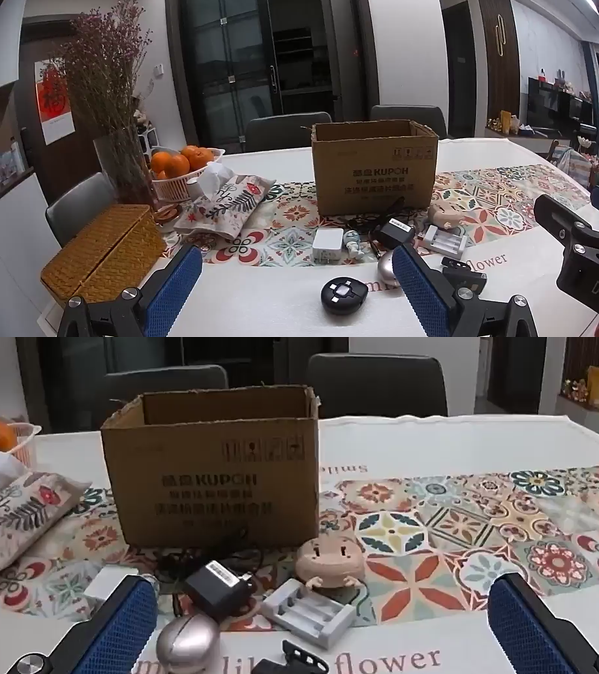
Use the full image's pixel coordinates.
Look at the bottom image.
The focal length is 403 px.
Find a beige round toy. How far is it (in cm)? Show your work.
Location: (331, 565)
Edges: (295, 562), (364, 555)
Apparent size = √((364 - 295)² + (562 - 555)²) = 69 px
Real size ≈ 6.6 cm
Depth = focal length · real size / apparent size = 403 · 6.6 / 69 = 38.5 cm
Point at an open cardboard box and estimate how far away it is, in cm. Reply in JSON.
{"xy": [214, 480], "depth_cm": 39.9}
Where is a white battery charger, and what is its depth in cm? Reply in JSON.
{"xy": [308, 614], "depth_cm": 34.2}
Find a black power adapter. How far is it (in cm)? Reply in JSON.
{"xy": [221, 588], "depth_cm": 34.2}
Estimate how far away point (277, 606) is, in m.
0.34
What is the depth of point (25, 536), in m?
0.40
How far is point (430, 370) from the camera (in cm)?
101.4
